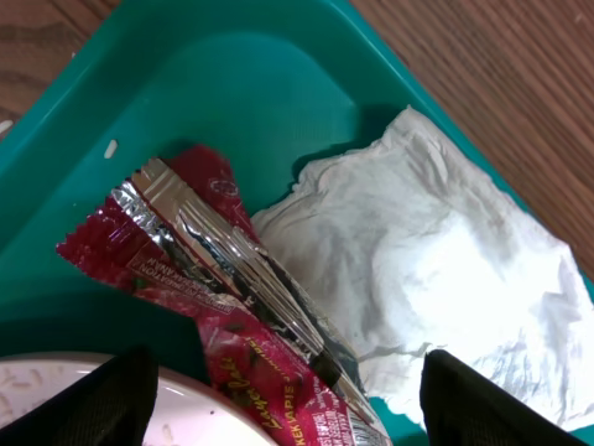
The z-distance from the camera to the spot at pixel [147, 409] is 9 cm.
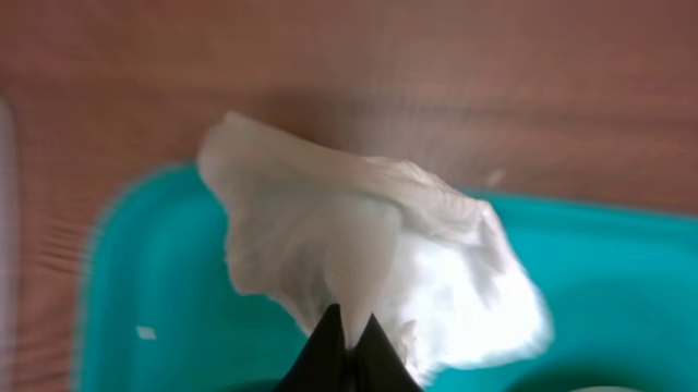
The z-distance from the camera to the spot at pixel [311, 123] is 16 cm.
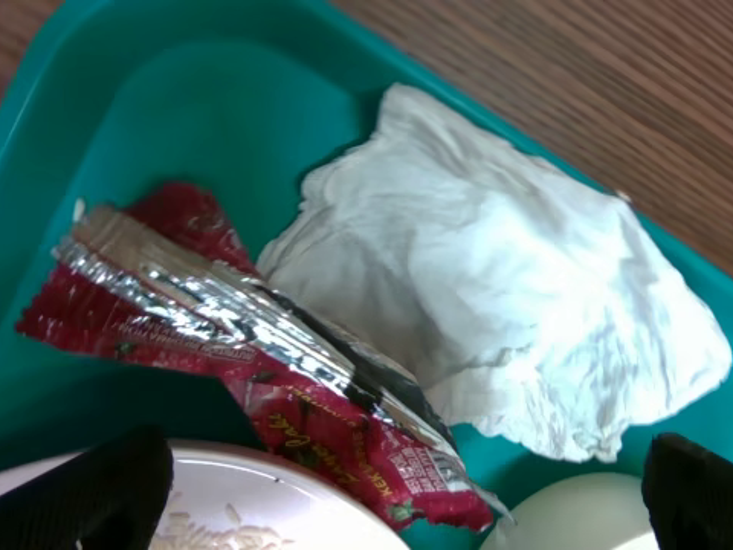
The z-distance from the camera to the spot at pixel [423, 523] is 18 cm.
